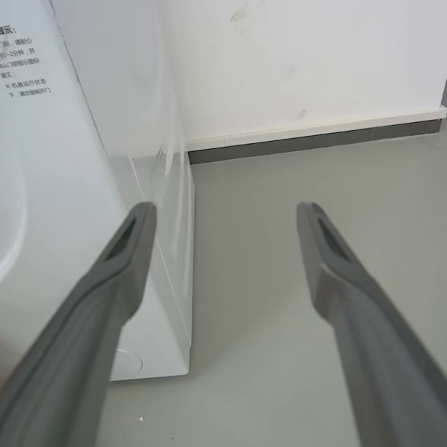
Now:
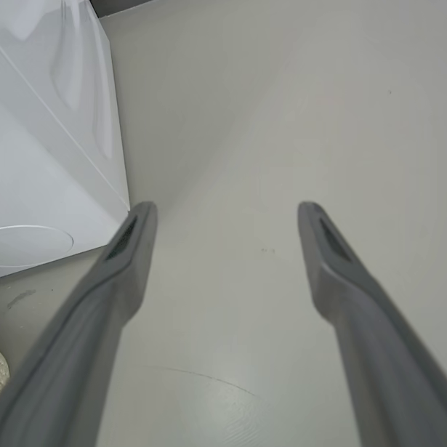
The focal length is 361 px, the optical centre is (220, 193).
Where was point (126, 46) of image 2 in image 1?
[209, 192]
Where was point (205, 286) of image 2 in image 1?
[249, 438]
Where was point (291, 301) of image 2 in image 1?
out of view
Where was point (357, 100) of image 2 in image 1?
[407, 282]
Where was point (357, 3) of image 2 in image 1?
[411, 193]
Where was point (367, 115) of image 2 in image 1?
[416, 297]
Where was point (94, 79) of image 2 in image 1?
[185, 223]
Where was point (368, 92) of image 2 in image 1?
[417, 276]
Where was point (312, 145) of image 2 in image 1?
hidden
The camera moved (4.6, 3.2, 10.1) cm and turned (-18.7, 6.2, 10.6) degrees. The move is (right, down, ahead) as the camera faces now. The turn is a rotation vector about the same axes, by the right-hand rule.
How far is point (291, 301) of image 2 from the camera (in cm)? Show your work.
Match in image 1: out of view, so can't triangulate
Depth by eye ≈ 42.1 cm
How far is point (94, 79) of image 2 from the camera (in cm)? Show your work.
Match in image 1: (185, 223)
Lens distortion: small
With the camera's turn undone = (185, 223) rotated by (18.7, -6.2, -10.6) degrees = (139, 113)
Shift in x = 139 - 94 = 45 px
Pixels from centre = 139 - 220 = -81 px
Depth = (focal length · move right - pixels from centre · move ahead) / shift = (361 · 4.6 - (-81) · 10.1) / 45 = (1660.6 - (-818.1)) / 45 = 2478.7 / 45 = 55.1 cm
